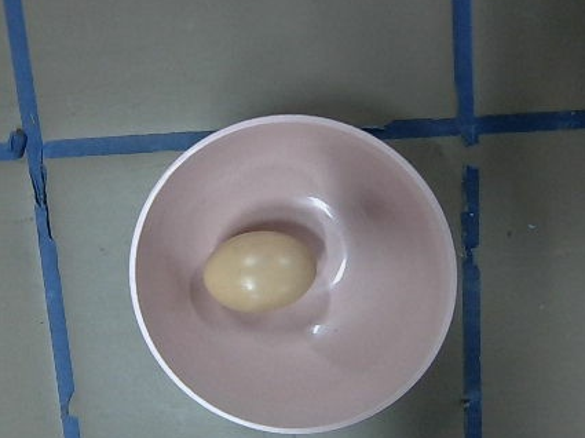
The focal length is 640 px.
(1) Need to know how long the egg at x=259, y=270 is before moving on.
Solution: 5.7 cm.
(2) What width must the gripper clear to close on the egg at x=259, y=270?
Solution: 4.1 cm.
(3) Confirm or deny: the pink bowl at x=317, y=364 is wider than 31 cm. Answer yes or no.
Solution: No.
